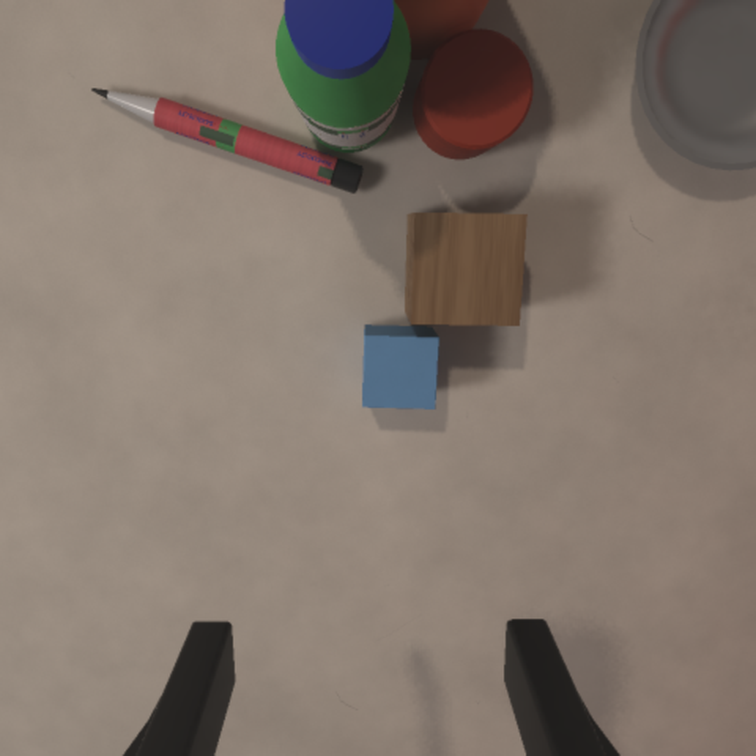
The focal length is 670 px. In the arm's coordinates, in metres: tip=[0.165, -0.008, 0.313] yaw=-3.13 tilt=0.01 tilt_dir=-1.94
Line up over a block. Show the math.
Block: at (400, 367)
Where the gripper would land: (364, 394)
Offset right in the image: about 0.017 m
Offset up in the image: about 0.021 m
Image right, in the arm's axes = (cos(yaw), sin(yaw)) = (cos(-3.13), sin(-3.13)) = (-1.000, -0.012)
Image up, in the arm's axes = (-sin(yaw), cos(yaw)) = (0.012, -1.000)
Move = offset right * image right + offset up * image up = 0.017 * (-1.000, -0.012) + 0.021 * (0.012, -1.000) = (-0.017, -0.021) m
Goal = tip + move = (0.165, -0.008) + (-0.017, -0.021) = (0.148, -0.029) m
Length of the move = sqrt((-0.017)^2 + (-0.021)^2) = 0.027 m
Lined up to begin with (within 0.02 m)? 0.027 >= 0.02, so no
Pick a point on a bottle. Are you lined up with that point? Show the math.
Bottle: at (344, 59)
Where the gripper would land: (364, 394)
Offset right in the image: about -0.004 m
Offset up in the image: about 0.131 m
Image right, in the arm's axes = (cos(yaw), sin(yaw)) = (cos(-3.13), sin(-3.13)) = (-1.000, -0.012)
Image up, in the arm's axes = (-sin(yaw), cos(yaw)) = (0.012, -1.000)
Move = offset right * image right + offset up * image up = -0.004 * (-1.000, -0.012) + 0.131 * (0.012, -1.000) = (0.006, -0.131) m
Goal = tip + move = (0.165, -0.008) + (0.006, -0.131) = (0.171, -0.139) m
Length of the move = sqrt(0.006^2 + (-0.131)^2) = 0.131 m
Lined up (within 0.02 m)? 0.131 >= 0.02, so no
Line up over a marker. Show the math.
Marker: at (241, 139)
Where the gripper would land: (364, 394)
Offset right in the image: about -0.056 m
Offset up in the image: about 0.127 m
Image right, in the arm's axes = (cos(yaw), sin(yaw)) = (cos(-3.13), sin(-3.13)) = (-1.000, -0.012)
Image up, in the arm's axes = (-sin(yaw), cos(yaw)) = (0.012, -1.000)
Move = offset right * image right + offset up * image up = -0.056 * (-1.000, -0.012) + 0.127 * (0.012, -1.000) = (0.058, -0.126) m
Goal = tip + move = (0.165, -0.008) + (0.058, -0.126) = (0.223, -0.134) m
Length of the move = sqrt(0.058^2 + (-0.126)^2) = 0.139 m
Lined up to begin with (within 0.02 m)? 0.139 >= 0.02, so no
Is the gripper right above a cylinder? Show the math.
Cylinder: at (473, 93)
Where the gripper would land: (364, 394)
Offset right in the image: about 0.047 m
Offset up in the image: about 0.138 m
Image right, in the arm's axes = (cos(yaw), sin(yaw)) = (cos(-3.13), sin(-3.13)) = (-1.000, -0.012)
Image up, in the arm's axes = (-sin(yaw), cos(yaw)) = (0.012, -1.000)
Move = offset right * image right + offset up * image up = 0.047 * (-1.000, -0.012) + 0.138 * (0.012, -1.000) = (-0.045, -0.139) m
Goal = tip + move = (0.165, -0.008) + (-0.045, -0.139) = (0.120, -0.147) m
Length of the move = sqrt((-0.045)^2 + (-0.139)^2) = 0.146 m
Lined up (within 0.02 m)? 0.146 >= 0.02, so no
